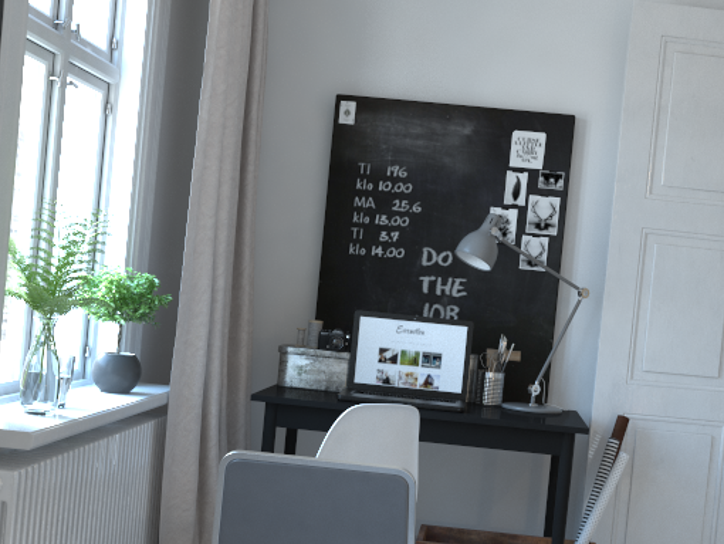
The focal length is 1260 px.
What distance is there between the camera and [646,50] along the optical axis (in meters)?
4.81

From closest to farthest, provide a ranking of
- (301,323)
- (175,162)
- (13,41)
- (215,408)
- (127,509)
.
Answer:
1. (13,41)
2. (127,509)
3. (215,408)
4. (175,162)
5. (301,323)

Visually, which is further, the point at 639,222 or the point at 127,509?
the point at 639,222

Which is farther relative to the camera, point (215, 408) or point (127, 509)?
point (215, 408)

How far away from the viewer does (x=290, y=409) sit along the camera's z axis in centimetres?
436

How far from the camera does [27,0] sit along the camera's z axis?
3181mm

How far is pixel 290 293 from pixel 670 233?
152 centimetres

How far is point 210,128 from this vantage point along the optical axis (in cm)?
432

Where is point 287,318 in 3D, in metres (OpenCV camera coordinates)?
(-0.30, 0.19, 5.10)

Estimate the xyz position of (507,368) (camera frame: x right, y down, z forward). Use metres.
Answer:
(0.58, 0.38, 4.94)

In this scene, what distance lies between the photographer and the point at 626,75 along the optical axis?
4.80 m

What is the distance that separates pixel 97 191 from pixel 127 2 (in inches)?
25.0

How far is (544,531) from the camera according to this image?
4.78 meters

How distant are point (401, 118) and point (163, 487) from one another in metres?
1.74

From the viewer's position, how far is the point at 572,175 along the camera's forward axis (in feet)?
16.4

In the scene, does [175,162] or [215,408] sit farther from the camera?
[175,162]

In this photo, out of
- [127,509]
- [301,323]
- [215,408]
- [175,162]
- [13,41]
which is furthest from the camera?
[301,323]

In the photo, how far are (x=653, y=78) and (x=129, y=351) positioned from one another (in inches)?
87.0

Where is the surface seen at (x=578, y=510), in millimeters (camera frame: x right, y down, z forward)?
(867, 954, 4964)

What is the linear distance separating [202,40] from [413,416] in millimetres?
1972

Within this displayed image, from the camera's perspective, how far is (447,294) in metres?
4.98

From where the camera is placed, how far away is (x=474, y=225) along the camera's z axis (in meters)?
4.97

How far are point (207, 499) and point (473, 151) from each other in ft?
5.57
